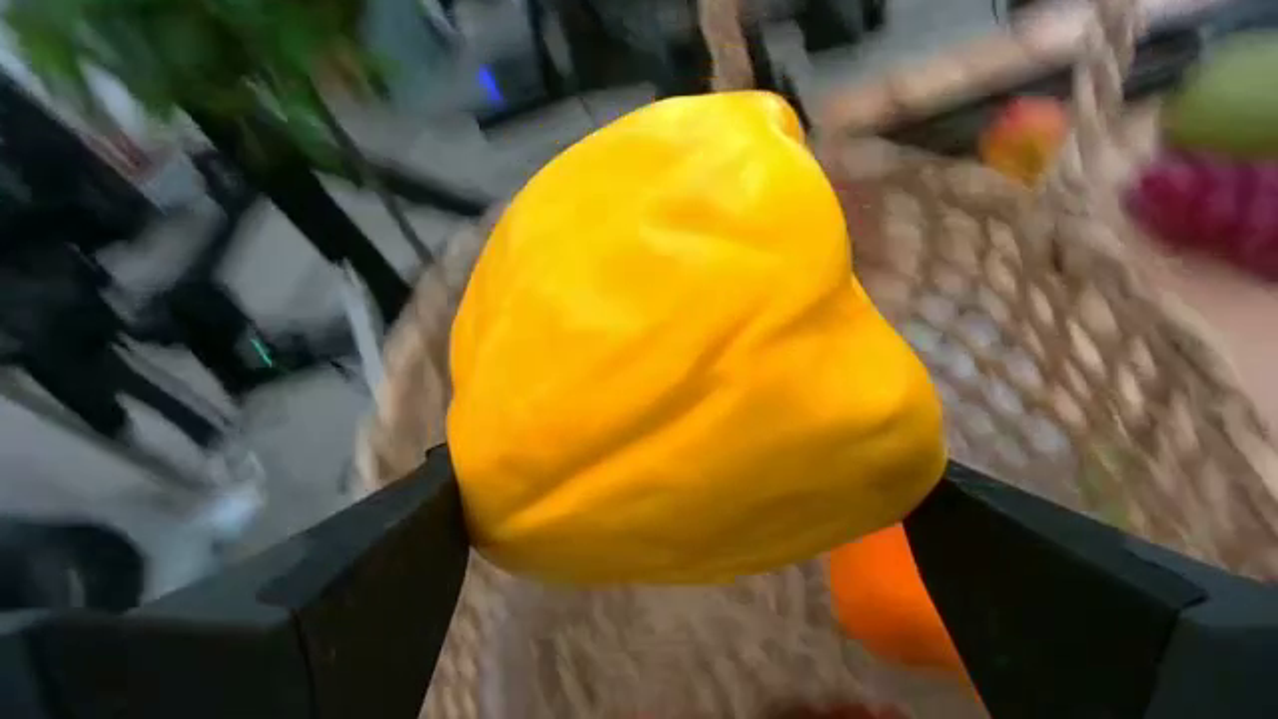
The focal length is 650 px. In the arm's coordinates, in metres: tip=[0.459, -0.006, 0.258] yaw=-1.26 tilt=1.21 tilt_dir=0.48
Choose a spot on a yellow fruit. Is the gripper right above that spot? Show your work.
Yellow fruit: at (693, 412)
Going straight down, the gripper lands at: (696, 473)
Error right in the picture ≈ 0.007 m
Error up in the picture ≈ -0.008 m (as if seen from straight overhead; perspective puts the point's pixel above the landing spot)
Picture right, in the arm's axes = (cos(yaw), sin(yaw)) = (cos(-1.26), sin(-1.26)) = (0.306, -0.952)
Picture up, in the arm's axes = (-sin(yaw), cos(yaw)) = (0.952, 0.306)
Move = error right × picture right + error up × picture up = 0.007 × (0.306, -0.952) + (-0.008) × (0.952, 0.306) = (-0.005, -0.009) m
Target = tip + move = (0.459, -0.006) + (-0.005, -0.009) = (0.454, -0.015) m
Distance to move = √((-0.005)² + (-0.009)²) = 0.010 m
Lined up (within 0.02 m)? 0.010 < 0.02, so yes
